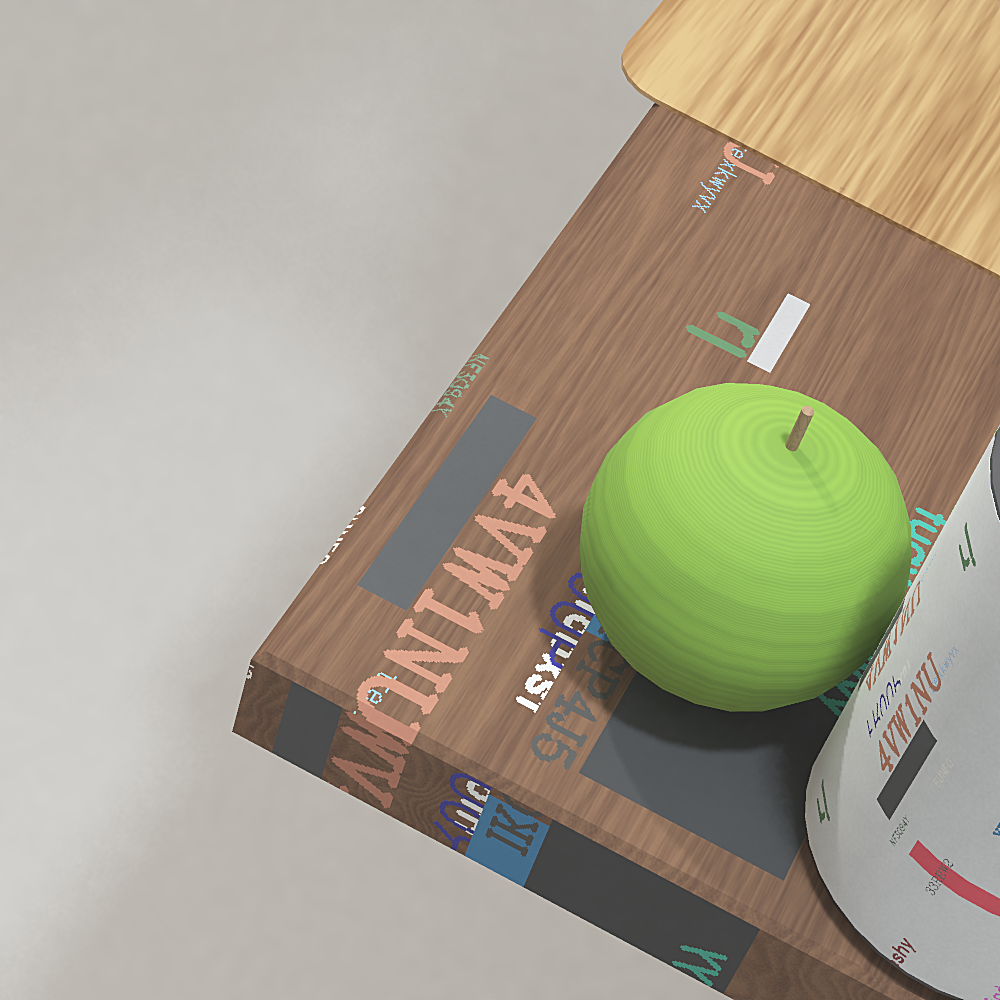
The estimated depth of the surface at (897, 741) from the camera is 47.4cm.
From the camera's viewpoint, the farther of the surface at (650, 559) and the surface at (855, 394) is the surface at (855, 394).
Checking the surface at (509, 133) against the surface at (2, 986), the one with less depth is the surface at (2, 986).
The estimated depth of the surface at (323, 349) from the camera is 155.4cm.
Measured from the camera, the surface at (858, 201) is 64.8cm away.
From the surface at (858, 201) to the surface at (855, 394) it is 6.6cm.
